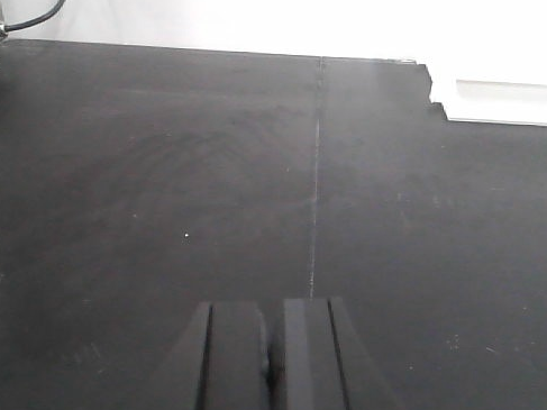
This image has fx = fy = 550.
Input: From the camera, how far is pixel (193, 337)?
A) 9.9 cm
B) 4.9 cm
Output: A)
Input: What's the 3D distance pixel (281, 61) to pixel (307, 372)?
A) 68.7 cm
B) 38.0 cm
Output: A)
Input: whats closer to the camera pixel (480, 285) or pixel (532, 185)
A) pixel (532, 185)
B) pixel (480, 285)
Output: B)
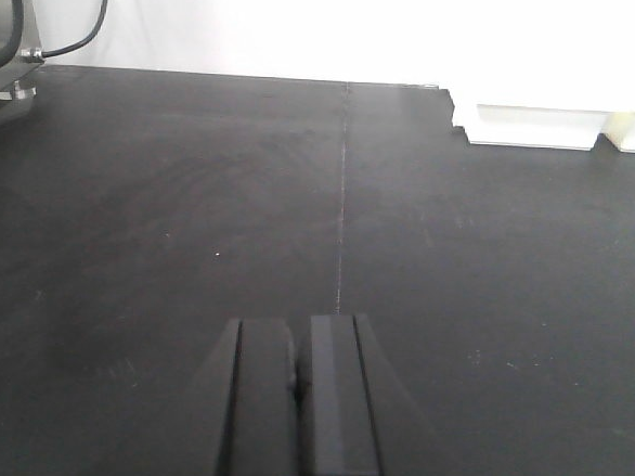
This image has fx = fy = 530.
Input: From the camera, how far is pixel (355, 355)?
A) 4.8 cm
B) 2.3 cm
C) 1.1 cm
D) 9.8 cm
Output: D)
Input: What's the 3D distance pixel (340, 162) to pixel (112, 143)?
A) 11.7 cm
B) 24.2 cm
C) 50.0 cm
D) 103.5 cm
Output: B)
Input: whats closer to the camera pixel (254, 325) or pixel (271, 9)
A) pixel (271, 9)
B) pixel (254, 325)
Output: B)
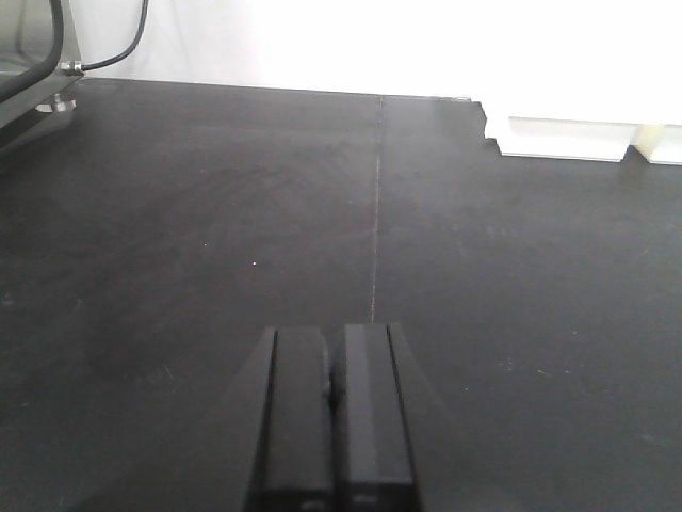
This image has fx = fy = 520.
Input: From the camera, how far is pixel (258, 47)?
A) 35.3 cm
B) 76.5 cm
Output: B)
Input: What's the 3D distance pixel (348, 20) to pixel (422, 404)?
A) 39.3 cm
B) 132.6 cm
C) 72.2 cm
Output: C)
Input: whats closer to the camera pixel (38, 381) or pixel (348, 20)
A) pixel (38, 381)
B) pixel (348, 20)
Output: A)
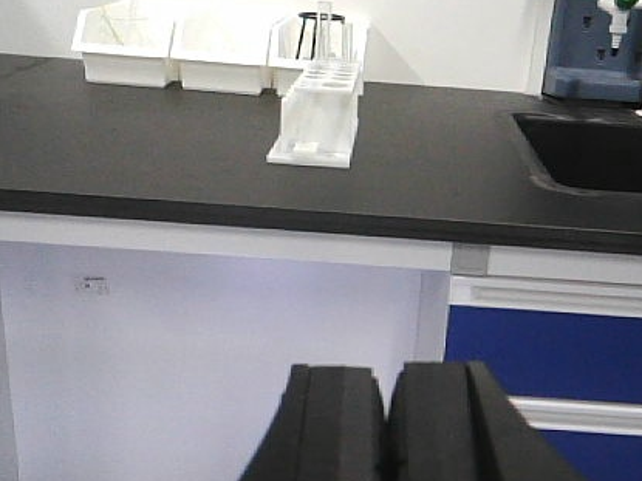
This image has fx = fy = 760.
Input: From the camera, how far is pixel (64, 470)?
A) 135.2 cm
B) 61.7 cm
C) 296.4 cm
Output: A)
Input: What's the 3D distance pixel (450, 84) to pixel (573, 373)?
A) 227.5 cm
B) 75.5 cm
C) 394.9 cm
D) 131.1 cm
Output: B)
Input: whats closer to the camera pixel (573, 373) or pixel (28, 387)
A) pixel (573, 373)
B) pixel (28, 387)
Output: A)
